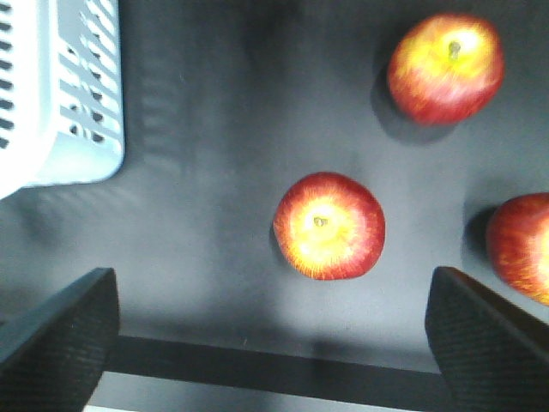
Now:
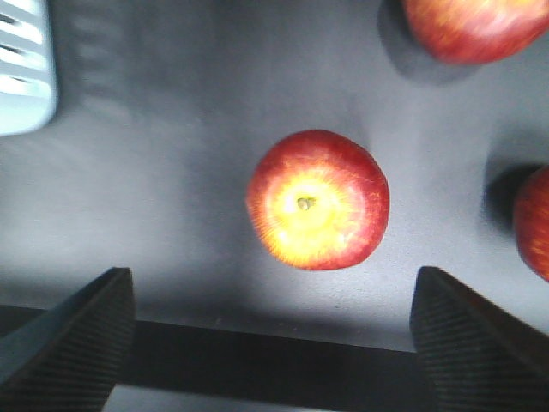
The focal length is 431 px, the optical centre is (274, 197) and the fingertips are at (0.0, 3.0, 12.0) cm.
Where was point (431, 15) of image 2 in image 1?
[407, 89]
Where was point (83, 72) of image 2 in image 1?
[145, 136]
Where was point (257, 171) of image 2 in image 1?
[282, 200]
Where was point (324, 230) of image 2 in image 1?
[335, 241]
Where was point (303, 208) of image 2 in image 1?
[318, 224]
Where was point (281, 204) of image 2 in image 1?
[302, 222]
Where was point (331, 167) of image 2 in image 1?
[339, 194]
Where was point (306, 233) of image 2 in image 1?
[321, 244]
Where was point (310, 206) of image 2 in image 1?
[324, 224]
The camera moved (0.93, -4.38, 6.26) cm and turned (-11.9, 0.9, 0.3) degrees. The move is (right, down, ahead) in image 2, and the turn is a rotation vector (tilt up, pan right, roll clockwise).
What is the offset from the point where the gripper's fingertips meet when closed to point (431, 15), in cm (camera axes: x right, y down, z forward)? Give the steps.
In image 1: (407, 89)
Lens distortion: small
Corrected for the turn = (407, 89) rotated by (11.9, -0.9, -0.3) degrees = (409, -13)
Shift in y = -13 - 15 = -28 px
Pixels from centre = -13 - 197 = -210 px
Depth = (focal length * move down - pixels from centre * move ahead) / shift = (431 * (-4.38) - (-210) * 6.26) / (-28) = (-1887.78 - (-1314.6)) / (-28) = -573.18 / (-28) = 20.5 cm
Right of the camera = (x - centre x) * depth / focal length = (431 - 274) * 20.5 / 431 = 7.5 cm
Down from the camera = (y - centre y) * depth / focal length = (15 - 197) * 20.5 / 431 = -8.7 cm
From the fingertips = (right, down, depth) - fingertips = (7.5, -8.7, 20.5) - (0.0, 3.0, 12.0) = (7.5, -11.7, 8.5) cm
Is that point where the fingertips would close? no
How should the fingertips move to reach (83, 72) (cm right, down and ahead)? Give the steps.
In image 1: (145, 136)
Lens distortion: small
Corrected for the turn = (145, 136) rotated by (11.9, -0.9, -0.3) degrees = (130, 41)
Shift in x = 130 - 83 = 47 px
Pixels from centre = 130 - 274 = -144 px
Depth = (focal length * move right - pixels from centre * move ahead) / shift = (431 * 0.93 - (-144) * 6.26) / 47 = (400.83 - (-901.44)) / 47 = 1302.27 / 47 = 27.7 cm
Right of the camera: about -12.1 cm
Down from the camera: about -8.0 cm
From the fingertips = (right, down, depth) - fingertips = (-12.1, -8.0, 27.7) - (0.0, 3.0, 12.0) = (-12.1, -11.0, 15.7) cm
Is that point where the fingertips would close? no
